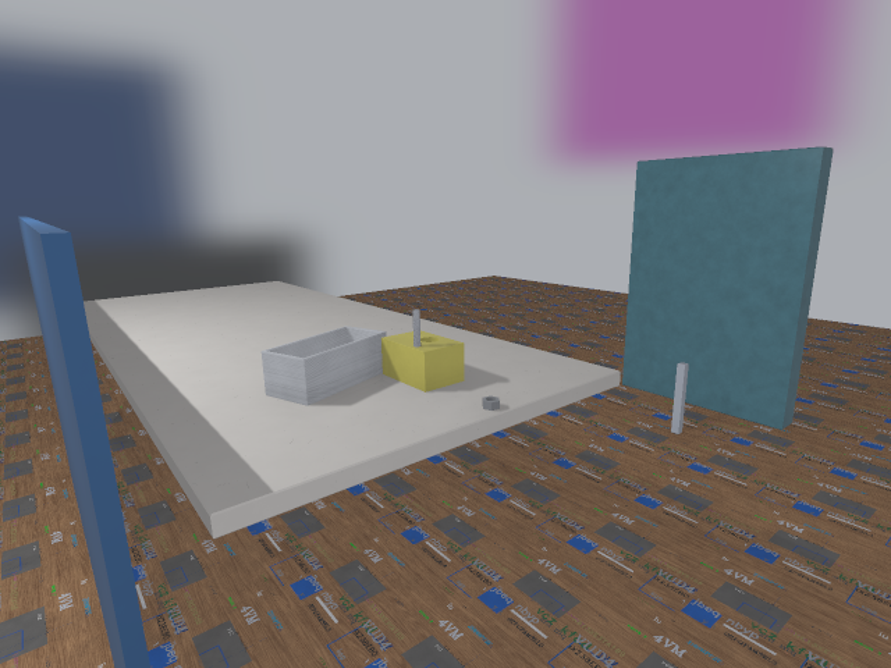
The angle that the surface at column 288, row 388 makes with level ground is 90°.
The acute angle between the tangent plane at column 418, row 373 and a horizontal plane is 90°.
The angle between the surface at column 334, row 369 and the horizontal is 90°.
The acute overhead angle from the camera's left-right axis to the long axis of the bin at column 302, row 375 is 58°.
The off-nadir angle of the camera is 76°.
